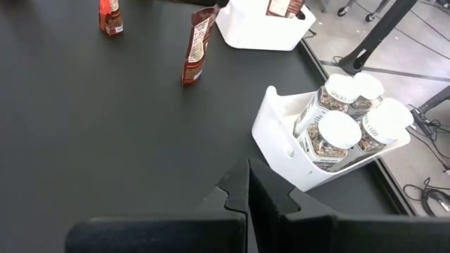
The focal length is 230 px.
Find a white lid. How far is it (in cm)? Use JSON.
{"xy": [339, 129], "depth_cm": 24.9}
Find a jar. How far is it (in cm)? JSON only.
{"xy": [327, 139], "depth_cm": 24.7}
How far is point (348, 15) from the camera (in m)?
3.172
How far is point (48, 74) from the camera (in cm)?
31.7
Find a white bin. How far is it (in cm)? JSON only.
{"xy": [290, 161], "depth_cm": 28.1}
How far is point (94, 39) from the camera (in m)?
0.385
